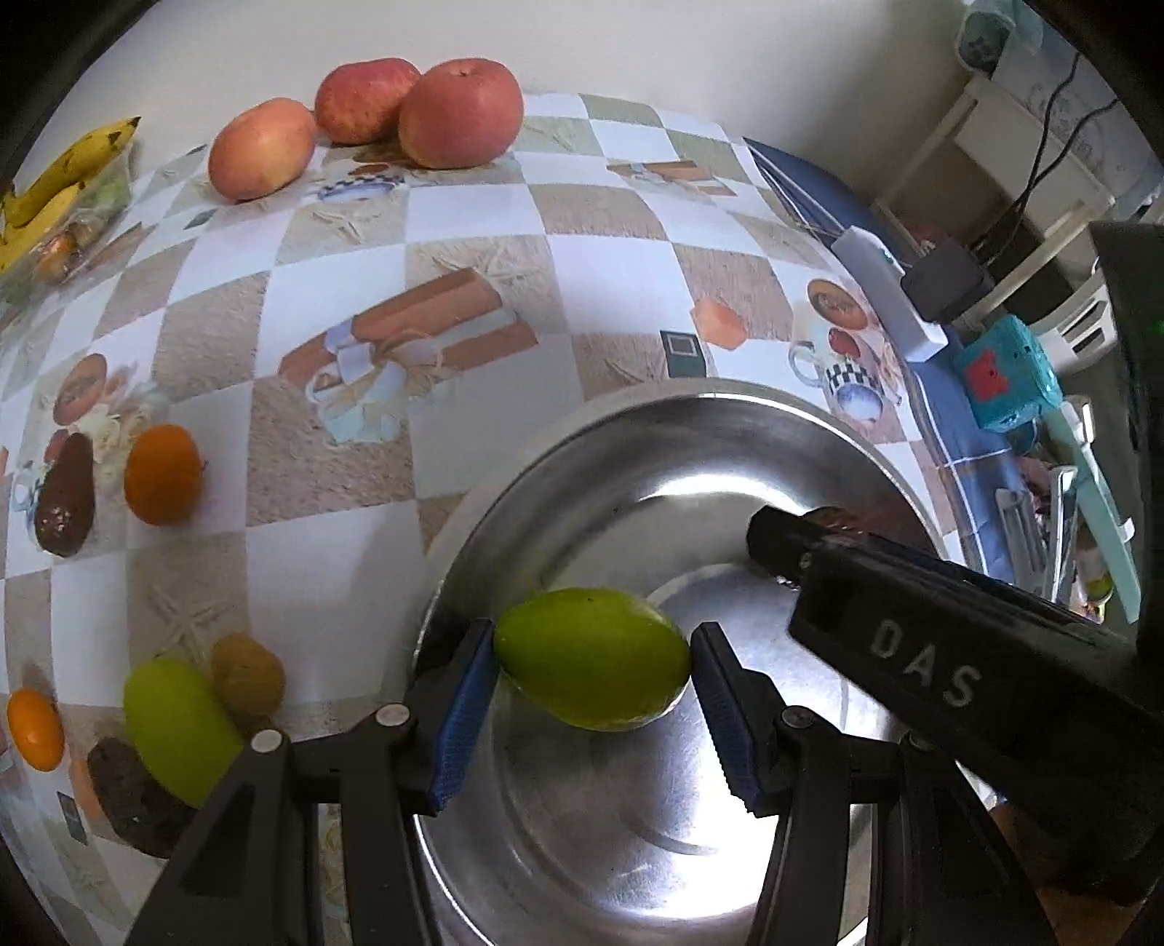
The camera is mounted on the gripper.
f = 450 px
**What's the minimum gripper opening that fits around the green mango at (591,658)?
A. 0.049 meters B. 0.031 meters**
A

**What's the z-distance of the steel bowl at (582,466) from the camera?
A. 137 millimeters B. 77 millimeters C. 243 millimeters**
A

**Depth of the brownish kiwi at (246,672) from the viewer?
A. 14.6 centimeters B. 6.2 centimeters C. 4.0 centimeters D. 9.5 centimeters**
D

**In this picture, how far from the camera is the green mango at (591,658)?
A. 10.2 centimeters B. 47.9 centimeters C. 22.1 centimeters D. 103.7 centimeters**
A

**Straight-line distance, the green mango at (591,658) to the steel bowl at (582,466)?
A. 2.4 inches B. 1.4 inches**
A

